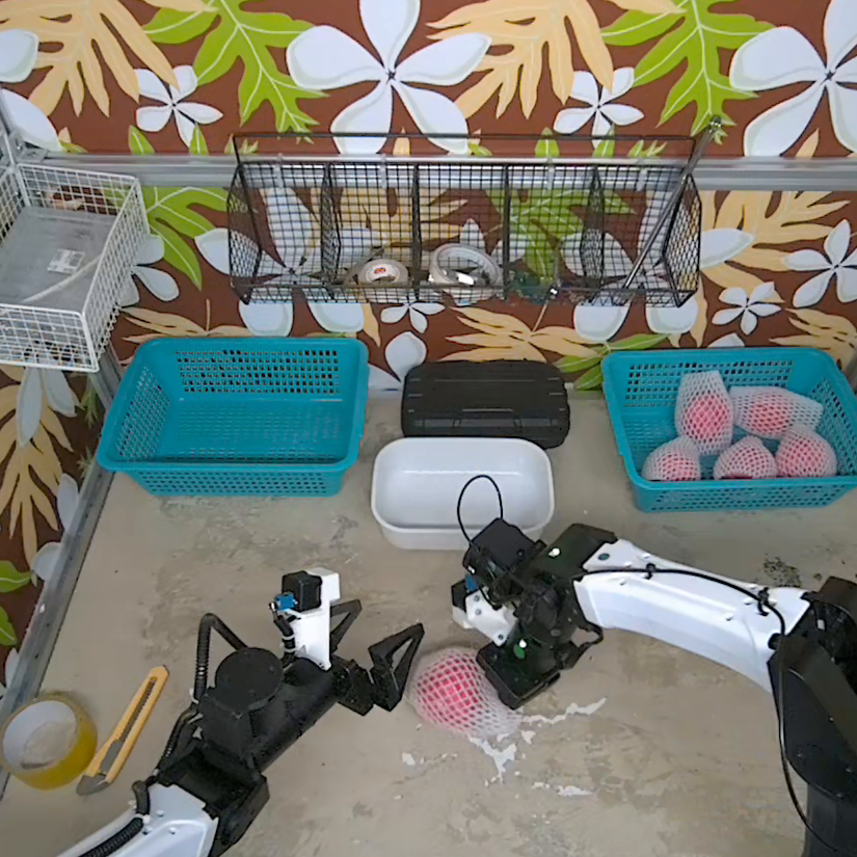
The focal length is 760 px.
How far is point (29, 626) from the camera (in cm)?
102.4
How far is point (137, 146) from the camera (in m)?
0.94
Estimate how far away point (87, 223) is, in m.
0.95
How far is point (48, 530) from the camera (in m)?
1.08
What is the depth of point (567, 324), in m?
1.16
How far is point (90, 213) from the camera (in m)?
0.96
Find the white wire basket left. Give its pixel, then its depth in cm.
(32, 265), 86.8 cm
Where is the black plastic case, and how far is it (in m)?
(438, 396), 1.157 m
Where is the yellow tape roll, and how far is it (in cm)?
(49, 740), 88.0 cm
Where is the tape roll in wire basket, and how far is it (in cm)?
(381, 270), 98.1 cm
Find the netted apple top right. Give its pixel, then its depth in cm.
(764, 410), 112.5 cm
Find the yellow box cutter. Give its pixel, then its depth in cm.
(114, 757), 85.7 cm
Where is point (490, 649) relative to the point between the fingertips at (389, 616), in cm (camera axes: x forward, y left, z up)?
-2.0, -10.8, -3.1
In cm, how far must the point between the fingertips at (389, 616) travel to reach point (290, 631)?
13.6
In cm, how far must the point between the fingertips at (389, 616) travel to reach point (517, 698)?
15.9
